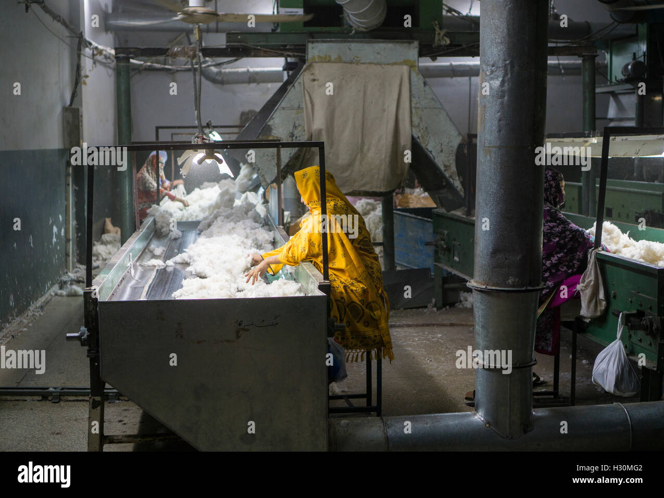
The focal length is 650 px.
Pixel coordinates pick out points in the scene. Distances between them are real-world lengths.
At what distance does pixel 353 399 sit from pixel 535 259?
2063 millimetres

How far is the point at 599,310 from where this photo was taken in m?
4.13

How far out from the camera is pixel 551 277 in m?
4.40

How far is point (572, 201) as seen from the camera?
28.5ft

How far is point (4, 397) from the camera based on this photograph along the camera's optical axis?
15.3 ft

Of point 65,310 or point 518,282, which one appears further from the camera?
point 65,310

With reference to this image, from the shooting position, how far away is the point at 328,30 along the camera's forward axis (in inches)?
271

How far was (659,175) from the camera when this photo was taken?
835 cm

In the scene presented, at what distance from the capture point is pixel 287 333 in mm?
3132

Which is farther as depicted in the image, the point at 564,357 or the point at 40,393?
the point at 564,357

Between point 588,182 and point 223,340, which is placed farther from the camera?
point 588,182

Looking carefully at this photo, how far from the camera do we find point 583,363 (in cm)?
550

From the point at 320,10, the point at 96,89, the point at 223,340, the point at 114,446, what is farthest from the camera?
the point at 96,89

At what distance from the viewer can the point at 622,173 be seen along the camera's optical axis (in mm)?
9113

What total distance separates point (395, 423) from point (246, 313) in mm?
1049

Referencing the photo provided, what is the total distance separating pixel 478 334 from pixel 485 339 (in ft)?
0.17

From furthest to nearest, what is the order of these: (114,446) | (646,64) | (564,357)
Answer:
(646,64) → (564,357) → (114,446)

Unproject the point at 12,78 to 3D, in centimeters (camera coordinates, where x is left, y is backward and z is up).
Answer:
(318, -643, 170)

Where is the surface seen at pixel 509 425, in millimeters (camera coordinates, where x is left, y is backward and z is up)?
(-938, -3428, -934)

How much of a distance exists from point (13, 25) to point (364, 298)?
492 centimetres

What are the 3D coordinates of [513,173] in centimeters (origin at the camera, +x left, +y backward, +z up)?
(-91, -322, 38)

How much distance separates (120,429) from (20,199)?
11.3 feet

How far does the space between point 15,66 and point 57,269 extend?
2.64 m
